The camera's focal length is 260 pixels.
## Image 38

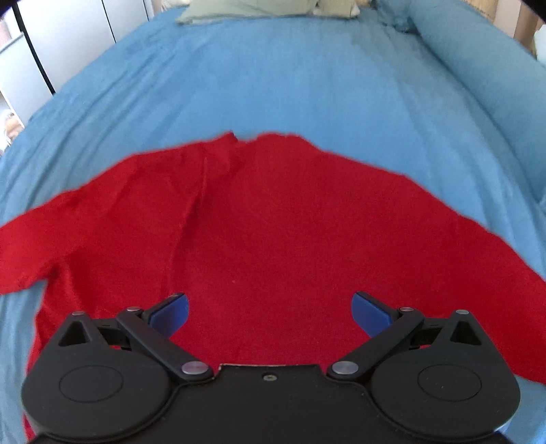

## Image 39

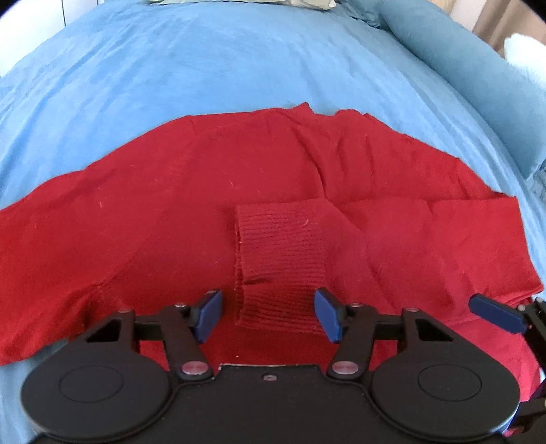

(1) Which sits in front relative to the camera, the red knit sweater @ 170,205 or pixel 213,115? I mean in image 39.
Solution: Measured from the camera, the closer of the red knit sweater @ 170,205 and pixel 213,115 is the red knit sweater @ 170,205.
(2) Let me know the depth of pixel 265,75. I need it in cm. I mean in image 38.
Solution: In camera coordinates, pixel 265,75 has a depth of 36.8 cm.
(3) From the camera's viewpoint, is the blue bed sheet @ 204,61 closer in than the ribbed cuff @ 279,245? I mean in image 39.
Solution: no
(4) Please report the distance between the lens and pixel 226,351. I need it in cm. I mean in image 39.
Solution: Pixel 226,351 is at a depth of 13.6 cm.
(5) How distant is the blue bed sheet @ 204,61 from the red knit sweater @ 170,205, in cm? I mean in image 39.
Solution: The Euclidean distance from the red knit sweater @ 170,205 to the blue bed sheet @ 204,61 measures 27.0 cm.
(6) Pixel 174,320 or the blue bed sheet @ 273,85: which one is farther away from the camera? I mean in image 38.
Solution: Of pixel 174,320 and the blue bed sheet @ 273,85, the one sitting further away is the blue bed sheet @ 273,85.
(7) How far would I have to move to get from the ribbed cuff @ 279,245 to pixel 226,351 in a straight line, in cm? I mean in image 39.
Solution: Pixel 226,351 lies at a distance from the ribbed cuff @ 279,245 of about 7.5 cm.
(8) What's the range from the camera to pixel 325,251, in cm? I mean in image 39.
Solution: The z-distance from the camera to pixel 325,251 is 16.8 cm.
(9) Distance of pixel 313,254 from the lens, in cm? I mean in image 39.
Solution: The range from the camera to pixel 313,254 is 16.4 cm.
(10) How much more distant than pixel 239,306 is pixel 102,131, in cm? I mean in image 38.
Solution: With pixel 239,306 set to zero depth, pixel 102,131 sits at 14.4 cm.
